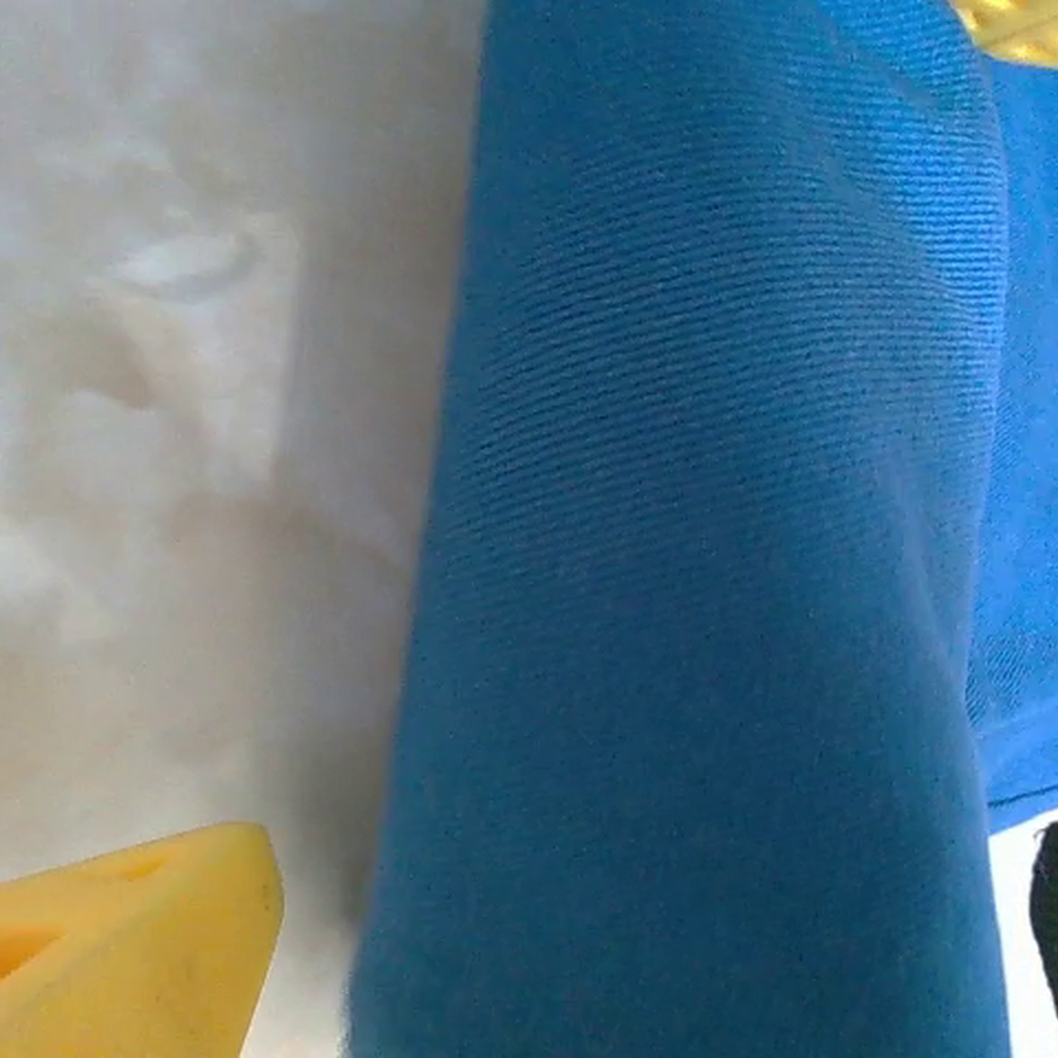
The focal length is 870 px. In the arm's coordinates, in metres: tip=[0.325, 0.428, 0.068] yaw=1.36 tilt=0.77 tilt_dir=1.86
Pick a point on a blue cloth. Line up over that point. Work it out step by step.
Blue cloth: at (688, 825)
Where the gripper would land: (663, 866)
Gap right in the picture ~ 0.002 m
Gap up in the picture ~ 0.005 m
Picture right, in the arm's axes = (cos(yaw), sin(yaw)) = (cos(1.36), sin(1.36)) = (0.209, 0.978)
Picture up, in the arm's axes = (-sin(yaw), cos(yaw)) = (-0.978, 0.209)
Move = gap right * picture right + gap up * picture up = 0.002 * (0.209, 0.978) + 0.005 * (-0.978, 0.209) = (-0.004, 0.003) m
New position = tip + move = (0.325, 0.428) + (-0.004, 0.003) = (0.321, 0.431) m
Length of the move = sqrt((-0.004)**2 + 0.003**2) = 0.005 m
Lined up before moving (within 0.02 m)? 0.005 < 0.02, so yes
